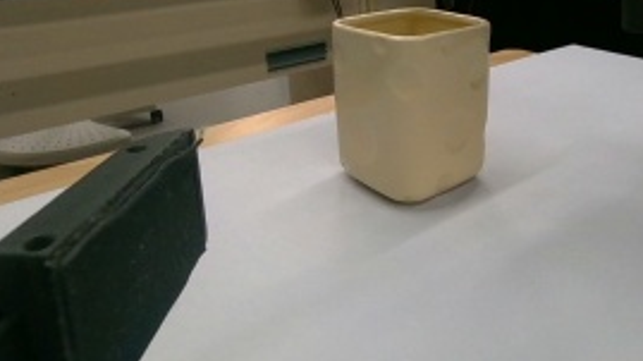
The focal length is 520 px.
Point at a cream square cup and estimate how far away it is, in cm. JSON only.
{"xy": [412, 103], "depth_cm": 29.7}
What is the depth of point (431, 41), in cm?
28.9
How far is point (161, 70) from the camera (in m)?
1.407
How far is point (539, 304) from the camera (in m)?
0.243
